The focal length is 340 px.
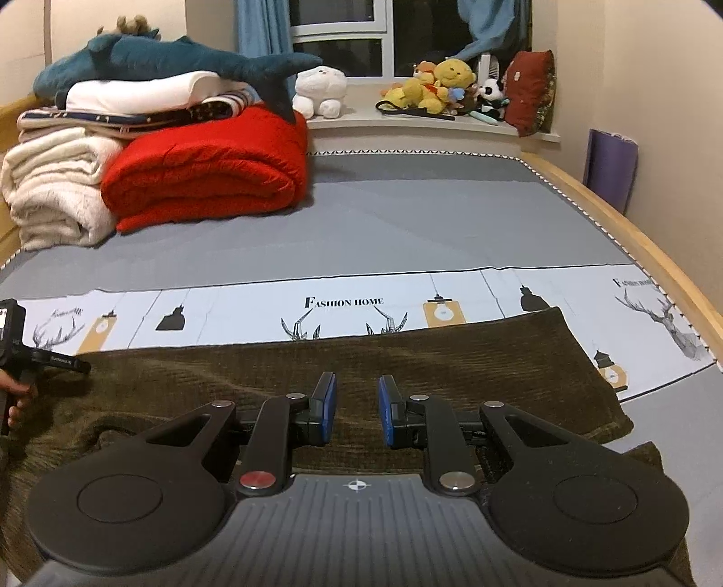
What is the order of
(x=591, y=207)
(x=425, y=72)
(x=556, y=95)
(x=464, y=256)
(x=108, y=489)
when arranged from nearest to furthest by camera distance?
(x=108, y=489) < (x=464, y=256) < (x=591, y=207) < (x=556, y=95) < (x=425, y=72)

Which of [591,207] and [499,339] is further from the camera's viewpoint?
[591,207]

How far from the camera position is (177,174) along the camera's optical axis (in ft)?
2.289

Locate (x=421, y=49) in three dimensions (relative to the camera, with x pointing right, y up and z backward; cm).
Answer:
(38.7, 152.6, -159.2)

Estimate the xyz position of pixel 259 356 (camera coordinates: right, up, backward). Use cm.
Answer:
(-13.3, -7.1, -44.9)

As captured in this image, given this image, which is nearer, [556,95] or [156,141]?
[156,141]

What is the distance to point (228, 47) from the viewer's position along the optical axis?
126.8cm

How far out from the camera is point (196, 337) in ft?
1.593

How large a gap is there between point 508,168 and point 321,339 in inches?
40.01

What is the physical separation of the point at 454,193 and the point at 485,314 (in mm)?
510

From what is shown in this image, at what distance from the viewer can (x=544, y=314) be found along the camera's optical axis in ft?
1.600

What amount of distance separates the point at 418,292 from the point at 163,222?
0.721m

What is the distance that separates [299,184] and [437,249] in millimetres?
376

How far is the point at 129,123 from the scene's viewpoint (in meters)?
0.704

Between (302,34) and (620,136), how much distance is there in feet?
5.879

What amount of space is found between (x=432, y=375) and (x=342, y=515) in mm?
381

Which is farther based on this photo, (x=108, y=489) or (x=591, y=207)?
(x=591, y=207)

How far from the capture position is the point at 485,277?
1.897ft

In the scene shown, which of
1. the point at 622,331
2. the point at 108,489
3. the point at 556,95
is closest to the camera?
the point at 108,489

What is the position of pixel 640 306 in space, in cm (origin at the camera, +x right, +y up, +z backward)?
(54.7, -0.6, -48.5)

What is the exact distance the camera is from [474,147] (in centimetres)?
119.1

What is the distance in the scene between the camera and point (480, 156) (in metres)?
1.199

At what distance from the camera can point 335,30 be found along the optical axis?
1.542 m
